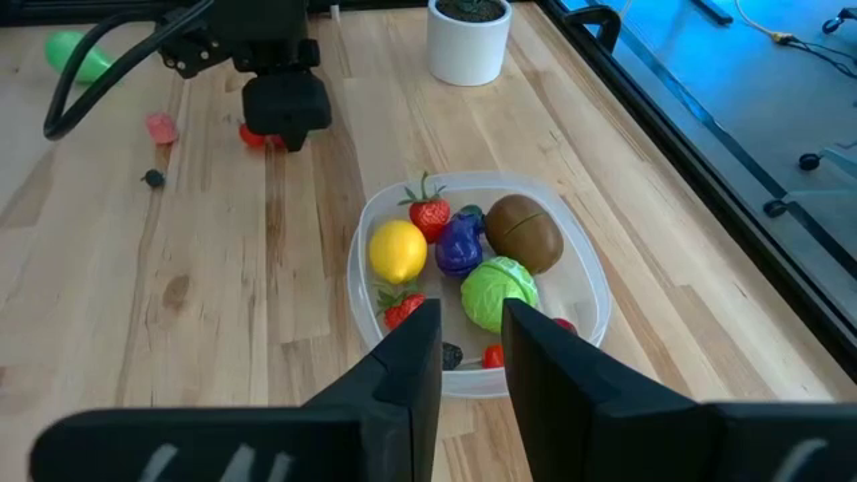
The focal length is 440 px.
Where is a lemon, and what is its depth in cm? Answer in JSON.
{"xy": [397, 243], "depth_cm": 31.3}
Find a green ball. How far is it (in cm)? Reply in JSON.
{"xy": [498, 281], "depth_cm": 29.5}
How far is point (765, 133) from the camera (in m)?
2.166
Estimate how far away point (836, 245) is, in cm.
169.1
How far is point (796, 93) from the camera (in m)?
2.428
